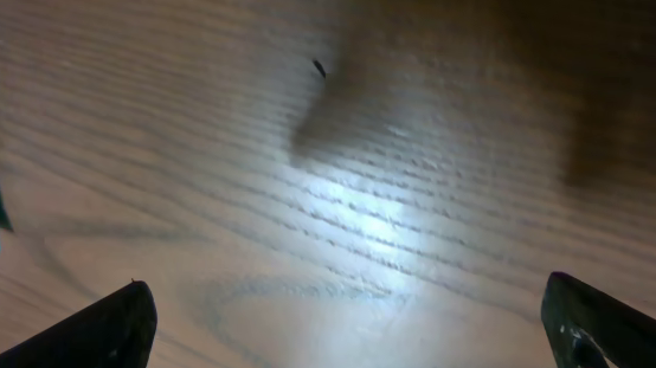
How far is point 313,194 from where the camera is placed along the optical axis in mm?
138

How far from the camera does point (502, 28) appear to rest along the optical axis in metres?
0.099

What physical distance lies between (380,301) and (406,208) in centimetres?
4.2

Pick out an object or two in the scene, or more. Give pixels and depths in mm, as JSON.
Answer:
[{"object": "counter", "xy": [441, 137], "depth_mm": 116}]

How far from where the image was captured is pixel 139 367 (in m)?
0.091

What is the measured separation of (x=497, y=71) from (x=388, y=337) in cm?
10.9

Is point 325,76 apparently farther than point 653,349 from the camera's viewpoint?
Yes

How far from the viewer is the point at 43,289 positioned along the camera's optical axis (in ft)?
0.704

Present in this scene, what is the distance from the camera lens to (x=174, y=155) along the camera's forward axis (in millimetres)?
149

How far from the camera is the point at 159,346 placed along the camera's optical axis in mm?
205

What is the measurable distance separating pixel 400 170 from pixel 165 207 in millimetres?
100

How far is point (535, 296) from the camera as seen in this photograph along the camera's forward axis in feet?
0.421

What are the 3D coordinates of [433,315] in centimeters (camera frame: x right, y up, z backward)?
(4.0, -4.9, -14.4)

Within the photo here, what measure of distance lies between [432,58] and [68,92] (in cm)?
13.9

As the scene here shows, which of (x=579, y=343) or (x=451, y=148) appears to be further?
(x=451, y=148)

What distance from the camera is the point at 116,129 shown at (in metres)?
0.153

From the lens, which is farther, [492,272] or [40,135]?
[40,135]

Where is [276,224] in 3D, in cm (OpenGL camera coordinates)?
(-2.0, -1.5, -14.8)
